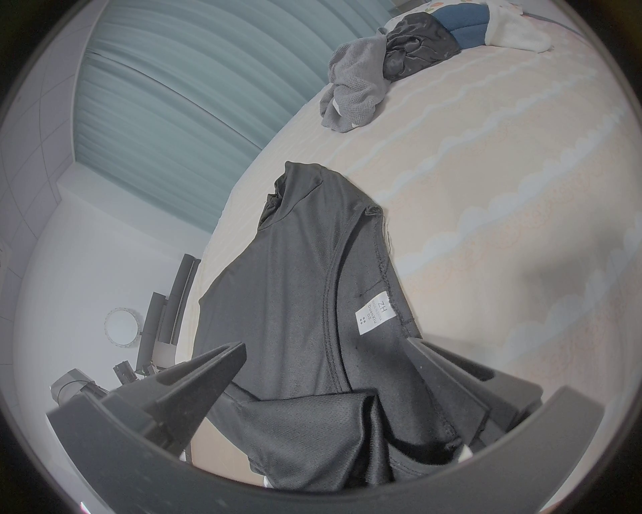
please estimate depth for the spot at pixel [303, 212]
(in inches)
Roughly 9.6 inches.
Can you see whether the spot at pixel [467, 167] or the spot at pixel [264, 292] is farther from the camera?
The spot at pixel [264, 292] sits farther back.
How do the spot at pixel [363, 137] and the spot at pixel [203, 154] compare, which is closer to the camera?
The spot at pixel [363, 137] sits closer.
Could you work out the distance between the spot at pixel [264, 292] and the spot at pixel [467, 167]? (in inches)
Close to 10.6 inches.
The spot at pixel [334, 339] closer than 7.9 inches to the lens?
Yes
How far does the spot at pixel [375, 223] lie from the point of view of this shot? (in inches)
Looks like 5.7 inches.
